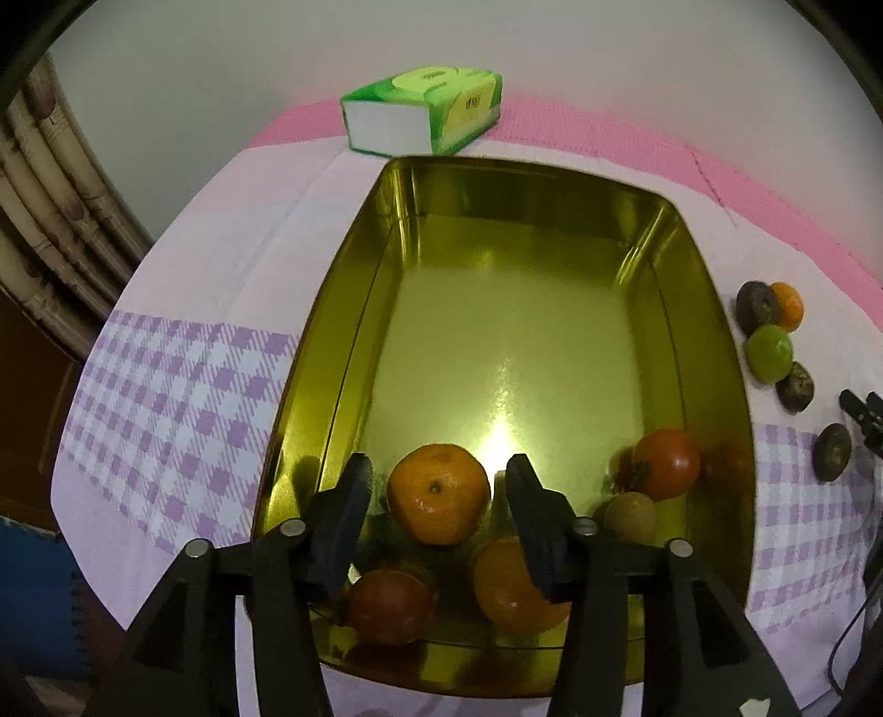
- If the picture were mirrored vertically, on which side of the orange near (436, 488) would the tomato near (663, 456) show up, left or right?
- right
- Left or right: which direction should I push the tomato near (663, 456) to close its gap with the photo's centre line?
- left
